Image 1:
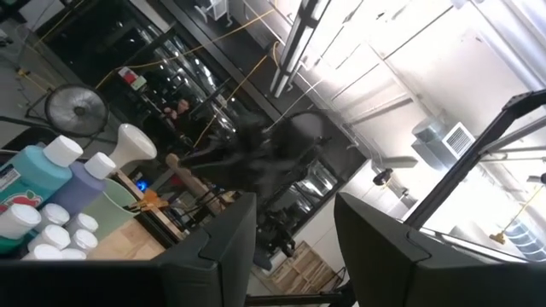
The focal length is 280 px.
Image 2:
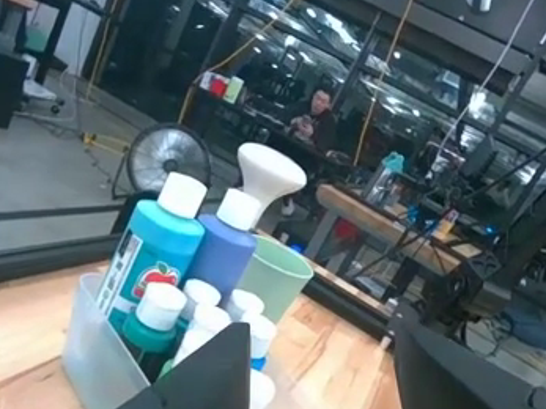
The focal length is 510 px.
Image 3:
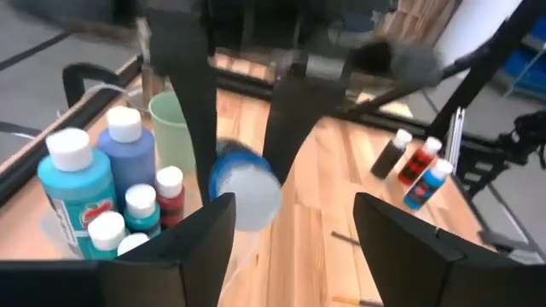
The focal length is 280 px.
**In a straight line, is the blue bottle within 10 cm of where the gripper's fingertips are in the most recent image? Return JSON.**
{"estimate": false}

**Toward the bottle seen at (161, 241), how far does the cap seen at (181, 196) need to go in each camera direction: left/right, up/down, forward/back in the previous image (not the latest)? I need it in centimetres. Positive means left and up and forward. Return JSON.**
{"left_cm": 1.2, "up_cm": -3.0, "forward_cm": -0.6}

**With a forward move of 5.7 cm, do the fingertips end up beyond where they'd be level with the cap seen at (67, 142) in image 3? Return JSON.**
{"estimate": false}

